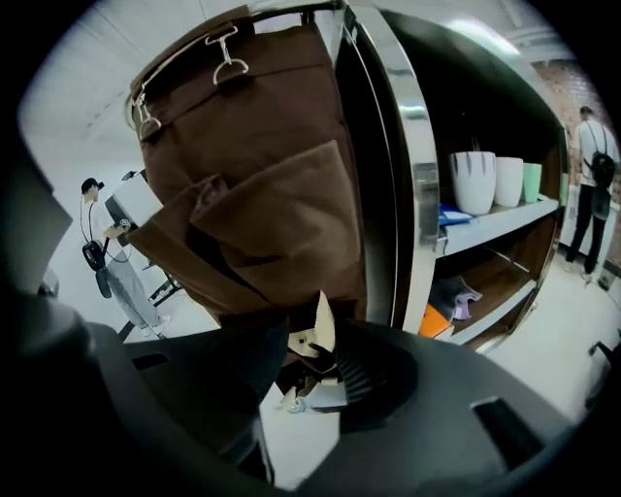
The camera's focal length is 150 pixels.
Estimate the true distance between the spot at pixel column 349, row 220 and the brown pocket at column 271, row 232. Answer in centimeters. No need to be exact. Just about 5 centimeters.
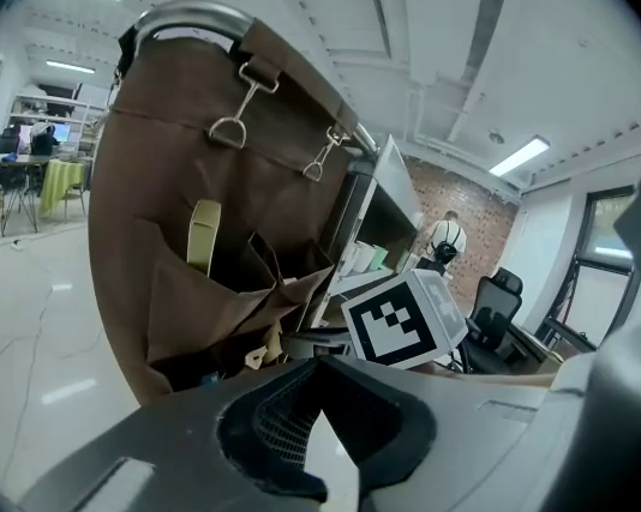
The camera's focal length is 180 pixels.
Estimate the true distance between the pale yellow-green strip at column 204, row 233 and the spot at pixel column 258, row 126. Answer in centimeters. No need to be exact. Just about 9 centimeters.
